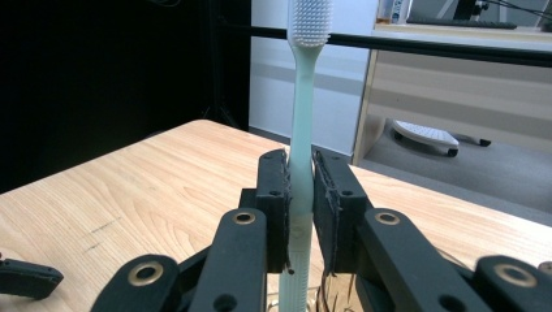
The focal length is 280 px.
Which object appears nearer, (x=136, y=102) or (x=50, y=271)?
(x=50, y=271)

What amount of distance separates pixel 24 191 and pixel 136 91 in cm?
113.4

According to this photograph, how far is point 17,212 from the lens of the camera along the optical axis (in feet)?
1.017

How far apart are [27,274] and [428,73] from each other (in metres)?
1.422

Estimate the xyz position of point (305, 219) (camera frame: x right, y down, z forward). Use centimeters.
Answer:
(1.1, 2.3, 10.1)

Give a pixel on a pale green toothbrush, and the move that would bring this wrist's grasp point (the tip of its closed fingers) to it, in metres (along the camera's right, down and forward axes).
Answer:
(300, 130), offset (0.000, -0.015, -0.013)

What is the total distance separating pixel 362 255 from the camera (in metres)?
0.073

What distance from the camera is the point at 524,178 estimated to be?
5.084 feet

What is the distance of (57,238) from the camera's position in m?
0.277

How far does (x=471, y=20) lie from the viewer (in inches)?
58.59

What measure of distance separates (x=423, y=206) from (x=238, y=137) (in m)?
0.307

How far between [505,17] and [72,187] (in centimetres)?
195.0

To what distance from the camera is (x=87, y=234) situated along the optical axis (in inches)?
11.12

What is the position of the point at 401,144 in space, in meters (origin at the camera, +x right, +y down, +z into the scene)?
(0.842, -0.072, 1.884)

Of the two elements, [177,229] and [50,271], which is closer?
[50,271]

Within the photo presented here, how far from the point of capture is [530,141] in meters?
1.134

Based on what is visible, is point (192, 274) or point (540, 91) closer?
point (192, 274)

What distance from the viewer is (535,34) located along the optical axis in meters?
1.070
